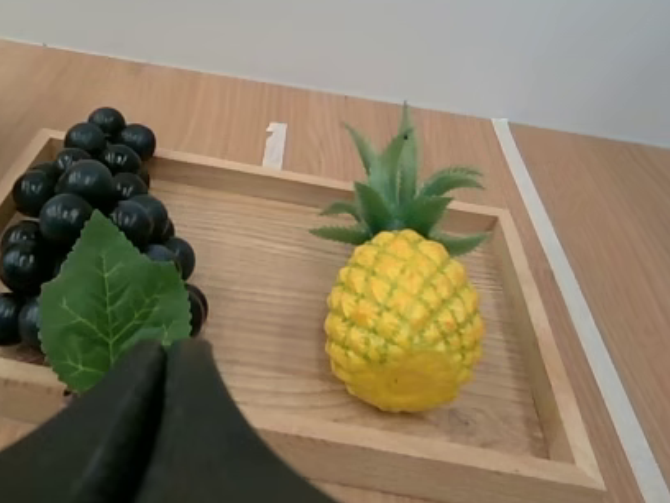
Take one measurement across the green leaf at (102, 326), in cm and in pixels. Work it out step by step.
Real size ≈ 4.9 cm
Edges: (63, 381), (150, 261)
Size in the image = √((150 - 63)² + (381 - 261)²) = 148 px
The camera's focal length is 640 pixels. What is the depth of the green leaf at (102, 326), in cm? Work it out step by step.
Distance = focal length × real size / size in the image = 640 × 4.9 / 148 = 21.2 cm
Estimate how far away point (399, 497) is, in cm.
23.1
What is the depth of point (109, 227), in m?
0.226
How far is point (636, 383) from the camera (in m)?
0.287
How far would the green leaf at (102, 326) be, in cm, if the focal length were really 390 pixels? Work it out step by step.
Distance = focal length × real size / size in the image = 390 × 4.9 / 148 = 12.9 cm
